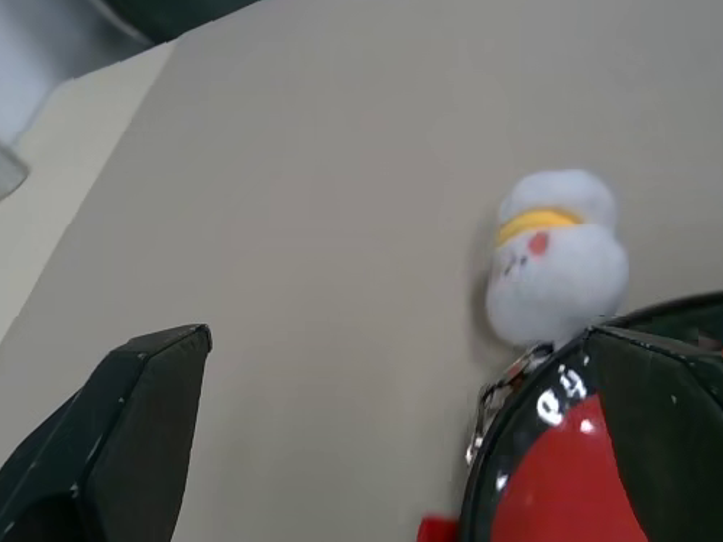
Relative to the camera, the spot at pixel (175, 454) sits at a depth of 8 cm.
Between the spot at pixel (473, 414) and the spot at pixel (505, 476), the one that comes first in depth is the spot at pixel (505, 476).
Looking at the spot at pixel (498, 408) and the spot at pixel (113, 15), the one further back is the spot at pixel (113, 15).
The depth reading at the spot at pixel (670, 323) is 18 cm.
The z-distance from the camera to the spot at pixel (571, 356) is 19 cm.
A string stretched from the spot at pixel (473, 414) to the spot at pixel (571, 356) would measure 4 cm.
